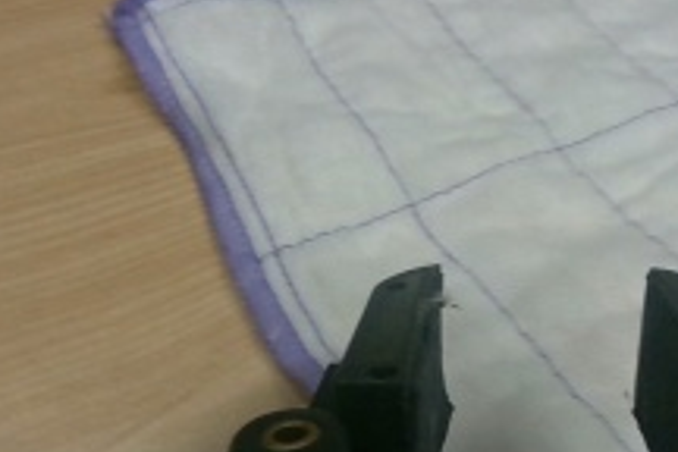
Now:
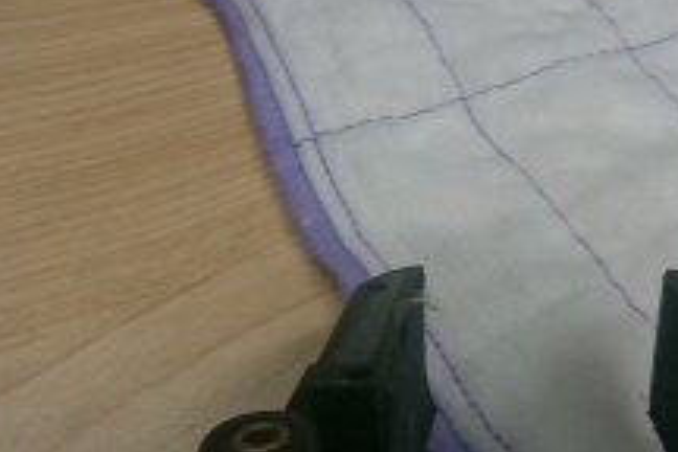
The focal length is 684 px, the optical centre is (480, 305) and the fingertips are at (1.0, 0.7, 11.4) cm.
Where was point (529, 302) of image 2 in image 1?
[481, 400]
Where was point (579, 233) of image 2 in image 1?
[523, 329]
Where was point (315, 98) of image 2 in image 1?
[274, 214]
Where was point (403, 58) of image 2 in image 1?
[354, 169]
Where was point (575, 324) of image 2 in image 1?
[525, 418]
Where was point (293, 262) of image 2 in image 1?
[265, 374]
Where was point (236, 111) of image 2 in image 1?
[202, 229]
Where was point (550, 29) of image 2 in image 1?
[487, 134]
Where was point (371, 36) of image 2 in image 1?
[324, 150]
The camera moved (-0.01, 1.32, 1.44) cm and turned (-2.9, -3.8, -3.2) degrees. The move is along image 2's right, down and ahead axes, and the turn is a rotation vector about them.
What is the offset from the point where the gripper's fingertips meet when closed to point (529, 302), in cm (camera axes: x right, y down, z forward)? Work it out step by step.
Same point in image 1: (481, 400)
Lens distortion: small
With the camera's turn undone = (481, 400) rotated by (2.9, 3.8, 3.2) degrees = (522, 366)
Parallax in y = 366 − 302 = 64 px
Pixels from centre = 366 − 305 = 61 px
Depth = (focal length × move down − pixels from centre × move ahead) / parallax = (684 × 1.32 − 61 × 1.44) / 64 = (902.88 − 87.84) / 64 = 815.04 / 64 = 12.7 cm
Right of the camera = (x − centre x) × depth / focal length = (529 − 480) × 12.7 / 684 = 0.9 cm
Down from the camera = (y − centre y) × depth / focal length = (302 − 305) × 12.7 / 684 = -0.1 cm
Offset = (right, down, depth) − fingertips = (0.9, -0.1, 12.7) − (1.0, 0.7, 11.4) = (-0.1, -0.8, 1.3) cm
Between the fingers? no
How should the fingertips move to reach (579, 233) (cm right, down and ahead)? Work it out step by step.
Same point in image 1: (523, 329)
Lens distortion: small
With the camera's turn undone = (523, 329) rotated by (2.9, 3.8, 3.2) degrees = (568, 298)
Parallax in y = 298 − 233 = 65 px
Pixels from centre = 298 − 305 = -7 px
Depth = (focal length × move down − pixels from centre × move ahead) / parallax = (684 × 1.32 − (-7) × 1.44) / 65 = (902.88 − (-10.08)) / 65 = 912.96 / 65 = 14.0 cm
Right of the camera = (x − centre x) × depth / focal length = (579 − 480) × 14.0 / 684 = 2.0 cm
Down from the camera = (y − centre y) × depth / focal length = (233 − 305) × 14.0 / 684 = -1.5 cm
Offset = (right, down, depth) − fingertips = (2.0, -1.5, 14.0) − (1.0, 0.7, 11.4) = (1.0, -2.2, 2.6) cm
Between the fingers? no
